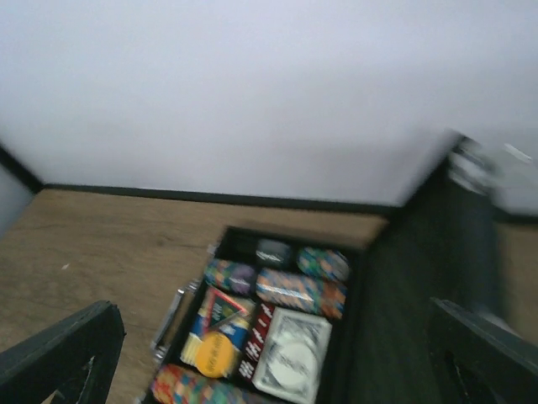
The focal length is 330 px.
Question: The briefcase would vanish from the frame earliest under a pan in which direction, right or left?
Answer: Left

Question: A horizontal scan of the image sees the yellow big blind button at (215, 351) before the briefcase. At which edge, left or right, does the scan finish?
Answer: Right

